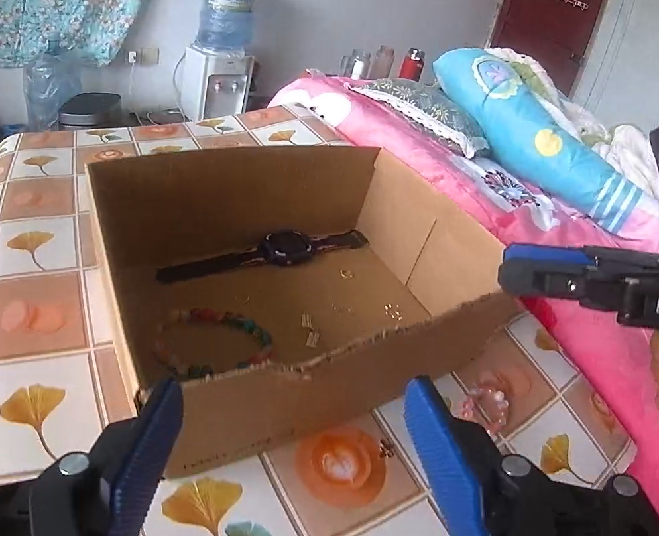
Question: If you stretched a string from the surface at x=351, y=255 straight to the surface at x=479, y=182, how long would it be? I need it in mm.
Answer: Approximately 334 mm.

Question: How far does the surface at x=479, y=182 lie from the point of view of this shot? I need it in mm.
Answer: About 654 mm from the camera.

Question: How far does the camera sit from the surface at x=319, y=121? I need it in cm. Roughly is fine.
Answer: It's about 71 cm away.

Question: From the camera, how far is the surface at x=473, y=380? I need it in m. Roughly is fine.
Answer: Its depth is about 0.36 m.

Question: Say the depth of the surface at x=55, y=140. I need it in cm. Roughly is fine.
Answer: I'd estimate 51 cm.

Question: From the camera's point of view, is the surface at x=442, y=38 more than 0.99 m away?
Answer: Yes.

